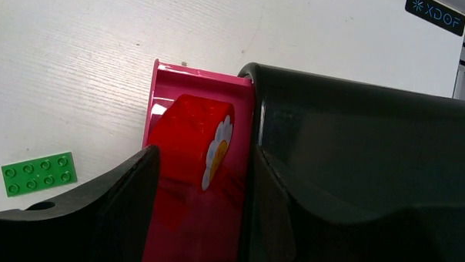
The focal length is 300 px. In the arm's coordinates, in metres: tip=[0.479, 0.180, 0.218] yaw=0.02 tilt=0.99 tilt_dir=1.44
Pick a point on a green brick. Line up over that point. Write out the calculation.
Green brick: at (38, 174)
Spot straight below the gripper: (206, 152)
Error right in the image ≈ -0.137 m
Error up in the image ≈ -0.026 m
Image right, in the arm's axes = (cos(yaw), sin(yaw)) = (cos(0.02), sin(0.02)) = (1.000, 0.020)
Image up, in the arm's axes = (-sin(yaw), cos(yaw)) = (-0.020, 1.000)
Move = error right × image right + error up × image up = -0.137 × (1.000, 0.020) + (-0.026) × (-0.020, 1.000) = (-0.136, -0.029) m
Target = tip + move = (0.479, 0.180) + (-0.136, -0.029) = (0.343, 0.151) m
Distance to move = √((-0.136)² + (-0.029)²) = 0.139 m
Already lined up (within 0.02 m)? 0.139 ≥ 0.02, so no
